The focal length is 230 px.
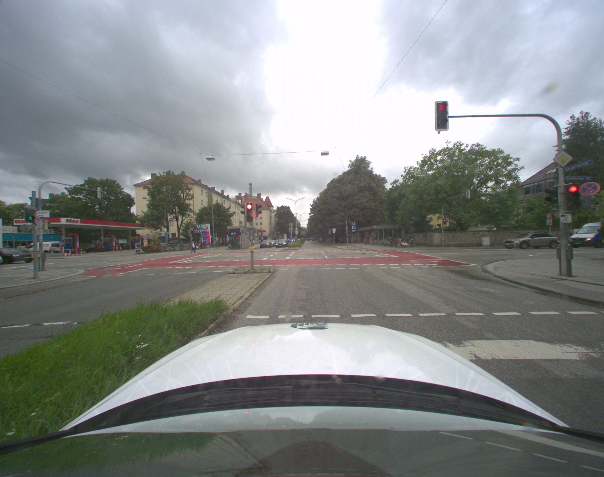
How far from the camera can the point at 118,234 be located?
60929 mm

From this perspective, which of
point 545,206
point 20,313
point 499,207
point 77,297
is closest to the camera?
point 20,313

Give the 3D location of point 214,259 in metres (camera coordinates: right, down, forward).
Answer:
(-7.48, 1.82, 18.41)

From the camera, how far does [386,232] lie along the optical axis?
1695 inches

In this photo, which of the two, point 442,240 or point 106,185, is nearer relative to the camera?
point 442,240

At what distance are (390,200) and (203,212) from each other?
131ft

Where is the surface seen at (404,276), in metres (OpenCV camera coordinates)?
(3.72, 1.48, 8.58)

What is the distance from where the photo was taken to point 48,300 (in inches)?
267

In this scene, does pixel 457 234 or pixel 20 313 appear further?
pixel 457 234

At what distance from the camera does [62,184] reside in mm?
14774

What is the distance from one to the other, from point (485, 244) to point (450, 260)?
17945mm

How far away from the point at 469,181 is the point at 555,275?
2271 cm

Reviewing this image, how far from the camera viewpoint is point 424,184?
25300 mm

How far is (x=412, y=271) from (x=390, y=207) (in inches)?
1210

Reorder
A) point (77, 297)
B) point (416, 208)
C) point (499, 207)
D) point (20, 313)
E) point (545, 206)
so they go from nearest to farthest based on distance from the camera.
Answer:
point (20, 313) → point (77, 297) → point (499, 207) → point (416, 208) → point (545, 206)

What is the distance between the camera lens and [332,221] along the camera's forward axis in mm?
54775

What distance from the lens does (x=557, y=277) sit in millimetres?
7438

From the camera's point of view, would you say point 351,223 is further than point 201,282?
Yes

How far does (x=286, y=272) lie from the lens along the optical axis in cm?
1005

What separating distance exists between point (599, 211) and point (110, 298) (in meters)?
22.0

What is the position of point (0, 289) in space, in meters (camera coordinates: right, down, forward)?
(-11.07, 1.86, 8.18)

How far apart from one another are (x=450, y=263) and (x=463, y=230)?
21062mm

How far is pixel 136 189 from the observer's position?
58903 mm
